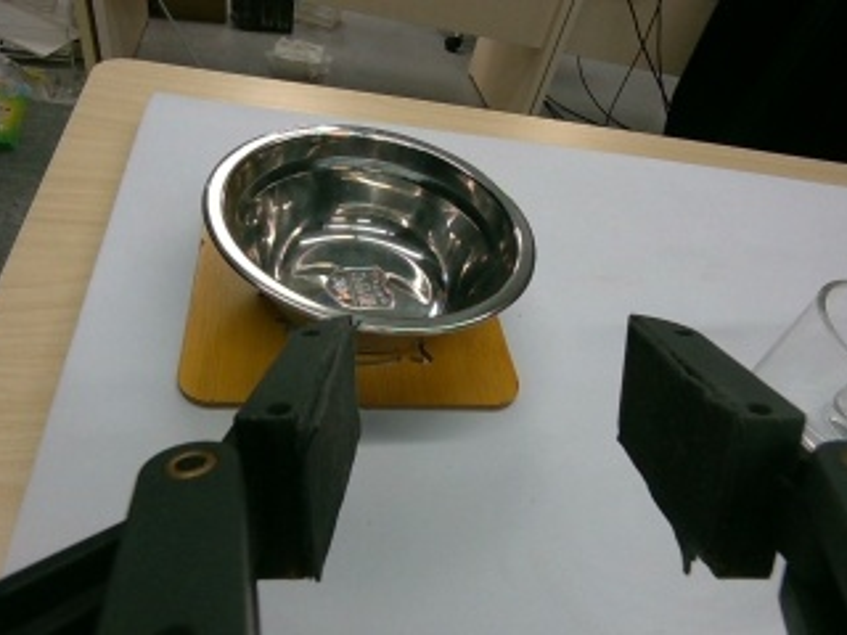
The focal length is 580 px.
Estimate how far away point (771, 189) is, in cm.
48.5
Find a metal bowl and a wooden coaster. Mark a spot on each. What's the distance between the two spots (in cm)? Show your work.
Metal bowl: at (369, 231), depth ~ 28.9 cm
Wooden coaster: at (445, 371), depth ~ 25.1 cm
Offset in the image plane ~ 7.7 cm
Depth offset = 28.9 - 25.1 = 3.8 cm
Total distance = sqrt(offset in the image plane**2 + depth offset**2) = sqrt(7.7**2 + 3.8**2) = 8.6 cm
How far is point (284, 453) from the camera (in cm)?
6.9
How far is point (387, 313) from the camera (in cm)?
26.4
